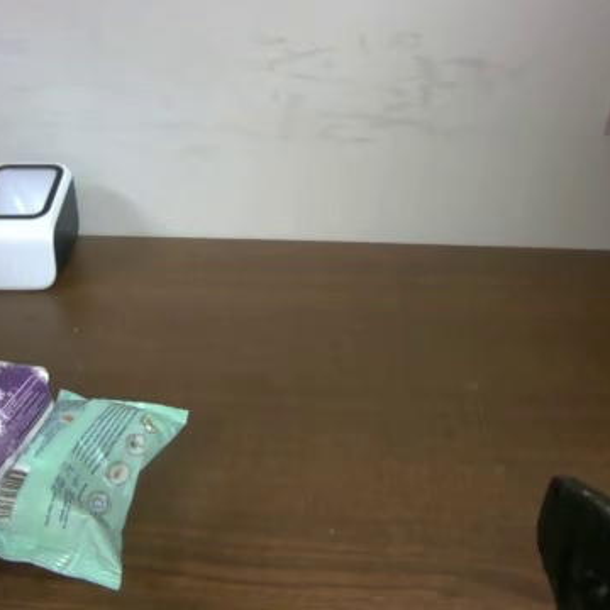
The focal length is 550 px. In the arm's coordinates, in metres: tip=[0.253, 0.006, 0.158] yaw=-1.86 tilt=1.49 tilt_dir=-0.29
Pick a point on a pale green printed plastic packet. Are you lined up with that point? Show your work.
Pale green printed plastic packet: at (60, 500)
Spot straight below the gripper: below the image
Gap right in the image ~ -0.092 m
Gap up in the image ~ 0.112 m
Image right, in the arm's axes = (cos(yaw), sin(yaw)) = (cos(-1.86), sin(-1.86)) = (-0.285, -0.958)
Image up, in the arm's axes = (-sin(yaw), cos(yaw)) = (0.958, -0.285)
Move = gap right * image right + gap up * image up = -0.092 * (-0.285, -0.958) + 0.112 * (0.958, -0.285) = (0.134, 0.056) m
Goal = tip + move = (0.253, 0.006) + (0.134, 0.056) = (0.387, 0.062) m
Length of the move = sqrt(0.134**2 + 0.056**2) = 0.145 m
Lined up (within 0.02 m)? 0.145 >= 0.02, so no
